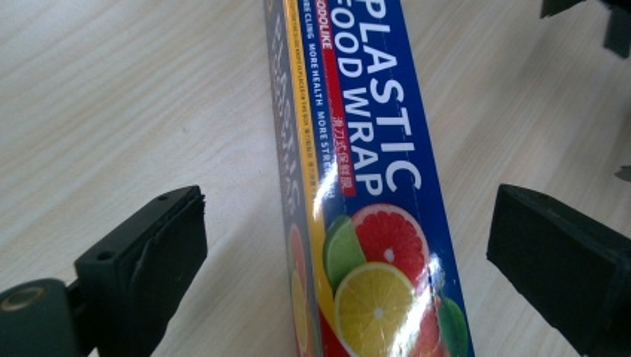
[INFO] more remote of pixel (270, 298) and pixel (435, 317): pixel (270, 298)
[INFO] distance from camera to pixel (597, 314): 0.062 m
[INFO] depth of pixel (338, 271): 0.101 m
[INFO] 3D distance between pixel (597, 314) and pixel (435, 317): 0.048 m
